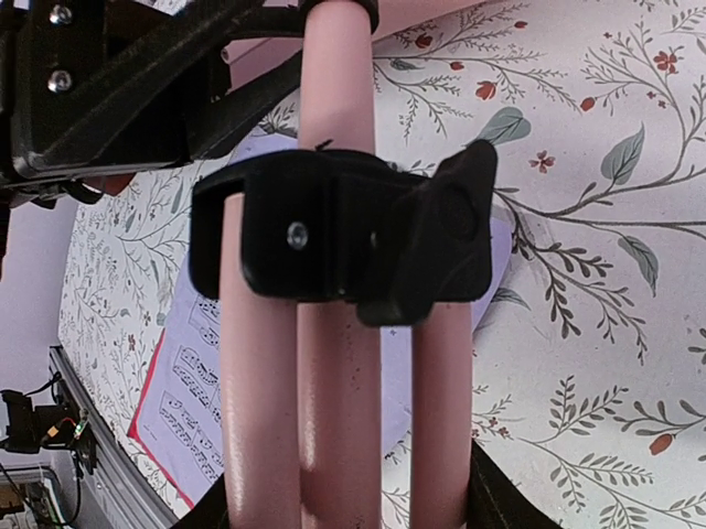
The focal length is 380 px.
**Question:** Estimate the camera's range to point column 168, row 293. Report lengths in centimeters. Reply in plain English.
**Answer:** The distance between the lens and point column 168, row 293 is 30.3cm.

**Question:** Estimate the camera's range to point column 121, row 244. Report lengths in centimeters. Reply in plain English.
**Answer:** The distance between the lens and point column 121, row 244 is 38.0cm.

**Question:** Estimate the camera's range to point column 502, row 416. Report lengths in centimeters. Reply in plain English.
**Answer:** The distance between the lens and point column 502, row 416 is 14.6cm.

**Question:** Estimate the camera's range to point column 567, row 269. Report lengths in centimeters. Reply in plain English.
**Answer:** The distance between the lens and point column 567, row 269 is 14.1cm.

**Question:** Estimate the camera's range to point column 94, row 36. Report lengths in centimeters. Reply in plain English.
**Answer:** The distance between the lens and point column 94, row 36 is 7.6cm.

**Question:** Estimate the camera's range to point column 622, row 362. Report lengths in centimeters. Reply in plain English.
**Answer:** The distance between the lens and point column 622, row 362 is 12.2cm.

